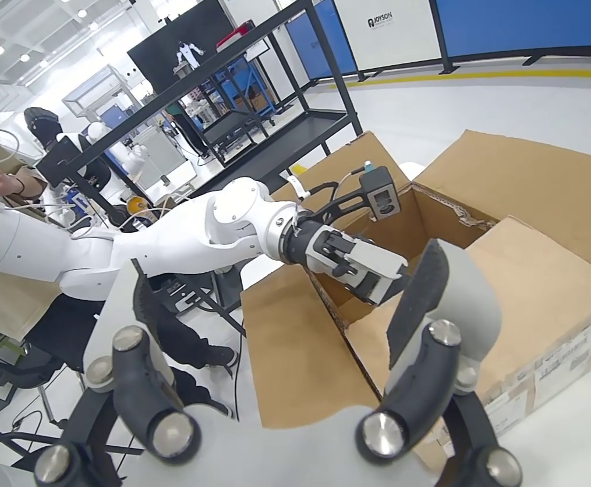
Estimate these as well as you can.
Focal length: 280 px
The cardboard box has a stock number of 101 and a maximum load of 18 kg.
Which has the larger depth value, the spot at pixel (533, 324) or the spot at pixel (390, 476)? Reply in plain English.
It would be the spot at pixel (533, 324).
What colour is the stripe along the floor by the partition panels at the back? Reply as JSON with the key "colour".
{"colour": "yellow"}
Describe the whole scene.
A white robot arm with a dark gripper reaches over a cardboard box in a bright indoor workspace, with another gripper's fingers in the foreground. Behind it are a black metal cart, other equipment and partition panels, and a person's dark-clothed legs can be seen on the left.
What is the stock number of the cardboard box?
The cardboard box's stock number is 101.
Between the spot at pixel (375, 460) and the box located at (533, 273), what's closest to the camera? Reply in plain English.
The spot at pixel (375, 460), I think.
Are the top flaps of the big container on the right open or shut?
The top flaps are open.
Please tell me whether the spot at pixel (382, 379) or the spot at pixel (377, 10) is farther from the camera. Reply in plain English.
The spot at pixel (377, 10) is deeper.
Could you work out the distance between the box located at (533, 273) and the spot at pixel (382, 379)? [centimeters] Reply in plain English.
They're about 18.7cm apart.
